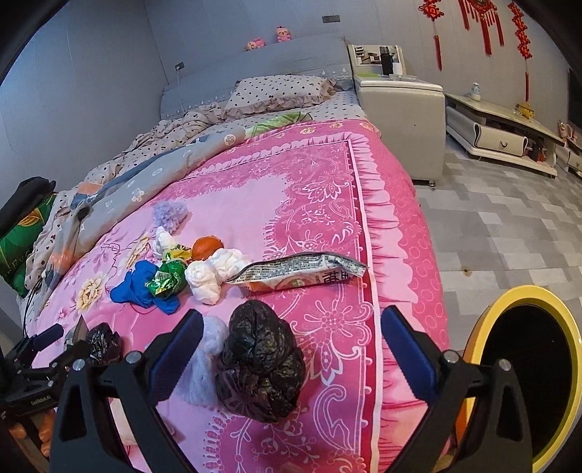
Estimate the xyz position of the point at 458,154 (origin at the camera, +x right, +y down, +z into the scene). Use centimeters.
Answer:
(138.4, -77.8, 134.4)

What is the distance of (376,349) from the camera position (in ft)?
0.496

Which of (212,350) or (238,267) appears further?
(238,267)

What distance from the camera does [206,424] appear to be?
132 millimetres

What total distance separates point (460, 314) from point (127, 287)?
0.907 m

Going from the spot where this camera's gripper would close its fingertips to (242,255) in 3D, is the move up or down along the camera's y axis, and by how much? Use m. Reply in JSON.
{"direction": "up", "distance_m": 0.028}

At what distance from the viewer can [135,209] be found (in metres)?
0.548

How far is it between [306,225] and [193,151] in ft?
1.931

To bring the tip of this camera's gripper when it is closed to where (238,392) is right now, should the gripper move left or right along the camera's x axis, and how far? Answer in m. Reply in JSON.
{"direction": "left", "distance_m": 0.034}

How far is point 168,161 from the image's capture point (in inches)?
27.90

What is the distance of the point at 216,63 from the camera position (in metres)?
1.560

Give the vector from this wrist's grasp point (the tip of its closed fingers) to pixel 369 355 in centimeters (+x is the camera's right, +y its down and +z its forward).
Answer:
(5.8, 4.5, 1.9)

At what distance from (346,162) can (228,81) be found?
192.9cm

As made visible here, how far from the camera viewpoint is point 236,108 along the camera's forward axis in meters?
1.367

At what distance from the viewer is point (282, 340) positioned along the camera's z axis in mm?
130

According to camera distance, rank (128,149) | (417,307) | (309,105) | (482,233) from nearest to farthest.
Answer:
(417,307) < (482,233) < (309,105) < (128,149)

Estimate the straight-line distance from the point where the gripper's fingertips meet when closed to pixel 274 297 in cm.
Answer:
8.7

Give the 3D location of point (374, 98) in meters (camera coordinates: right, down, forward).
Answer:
(0.405, -0.725, 0.851)

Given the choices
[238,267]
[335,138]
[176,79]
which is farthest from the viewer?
[176,79]

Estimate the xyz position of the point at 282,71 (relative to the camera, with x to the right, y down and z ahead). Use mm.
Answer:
(-67, -1455, 1425)

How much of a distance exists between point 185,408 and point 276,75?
6.684 ft

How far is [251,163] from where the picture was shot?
525 mm

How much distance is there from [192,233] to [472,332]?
436 mm

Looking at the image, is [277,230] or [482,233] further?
[482,233]

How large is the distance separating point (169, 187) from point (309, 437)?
2.274 ft

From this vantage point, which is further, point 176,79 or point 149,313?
point 176,79

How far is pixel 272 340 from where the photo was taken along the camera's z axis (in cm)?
12.7
